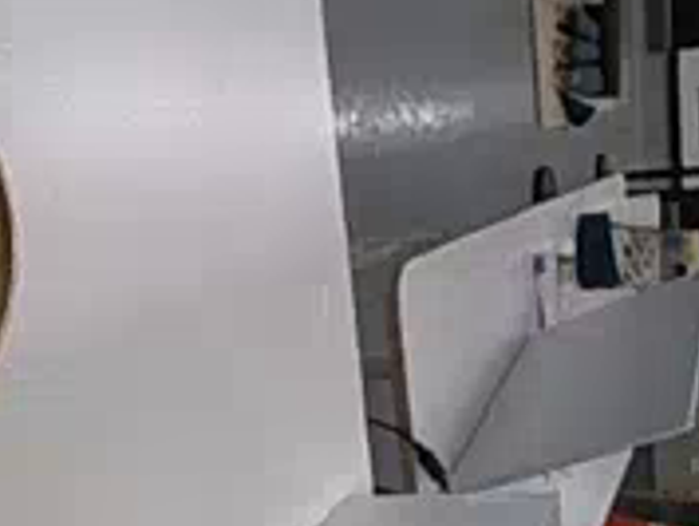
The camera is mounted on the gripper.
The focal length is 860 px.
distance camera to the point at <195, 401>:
11.1 inches.
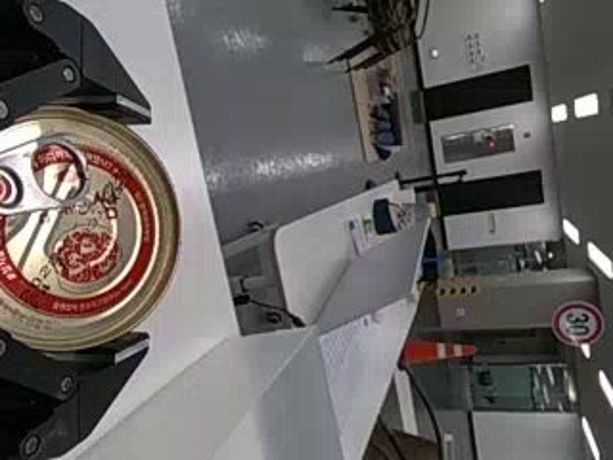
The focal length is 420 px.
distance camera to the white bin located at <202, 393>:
11.5 inches.
